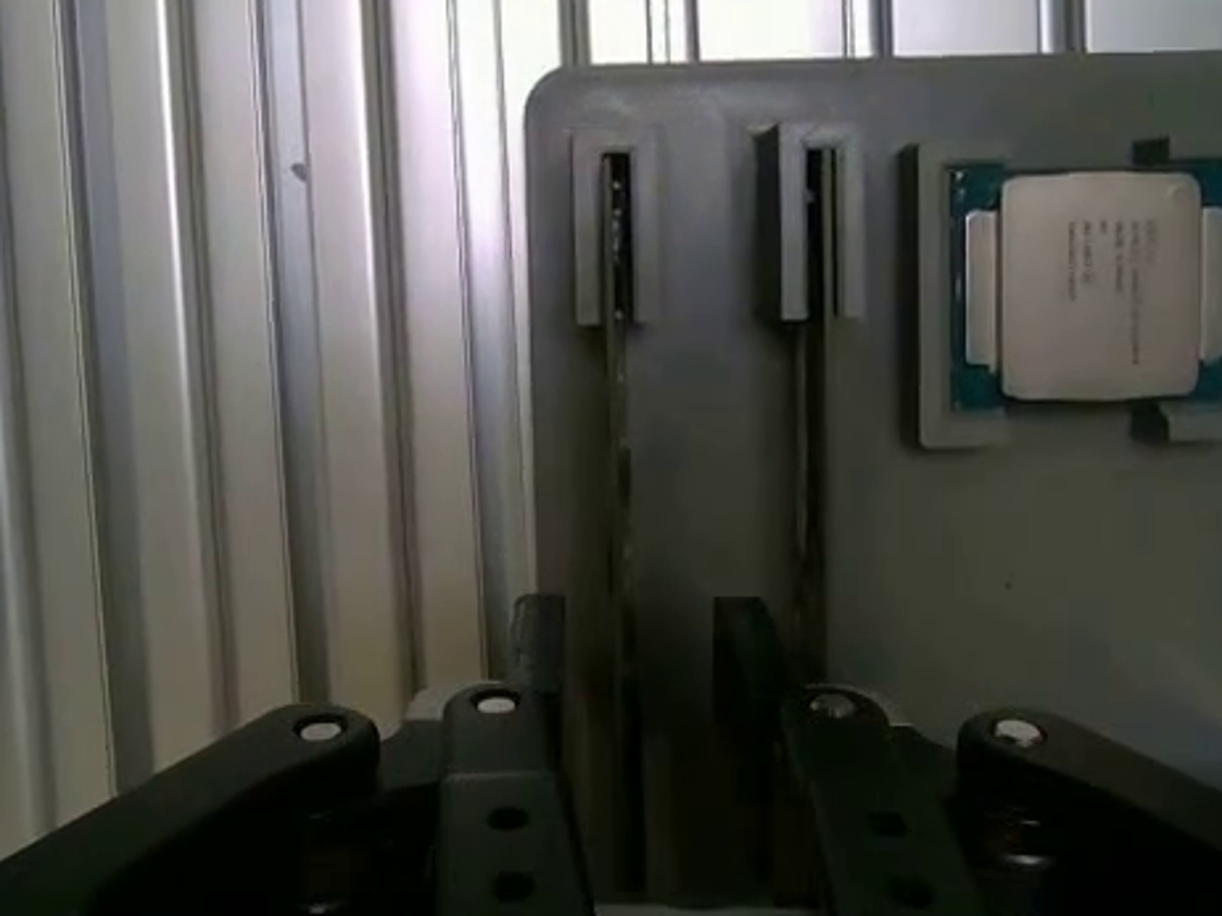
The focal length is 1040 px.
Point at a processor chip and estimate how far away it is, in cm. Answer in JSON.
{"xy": [1091, 281], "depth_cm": 18.9}
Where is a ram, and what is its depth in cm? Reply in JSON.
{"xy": [616, 434], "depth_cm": 20.1}
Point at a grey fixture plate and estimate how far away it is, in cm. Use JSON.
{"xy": [1038, 566], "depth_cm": 20.5}
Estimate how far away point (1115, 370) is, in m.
0.19
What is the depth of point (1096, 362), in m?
0.19
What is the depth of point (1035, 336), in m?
0.19
